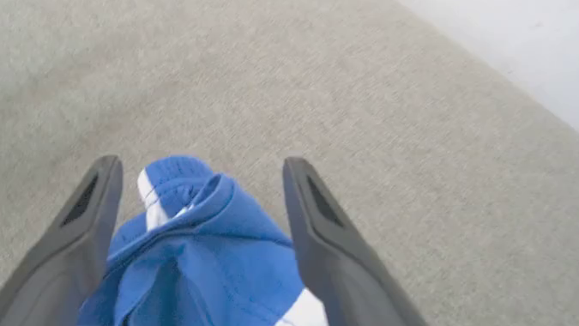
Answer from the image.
How far do you reckon the spot at pixel <129, 27> is from the spot at pixel <575, 309> in centimetres?
36.2 centimeters
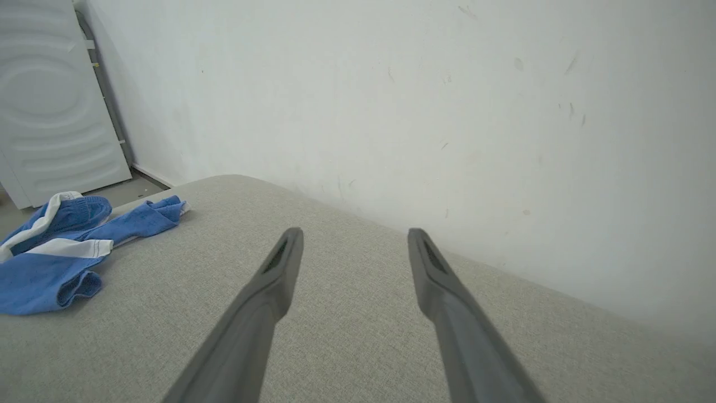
How far do you reckon the spot at pixel <126, 31> is from the spot at pixel <178, 36> in centimetres?
45.5 centimeters
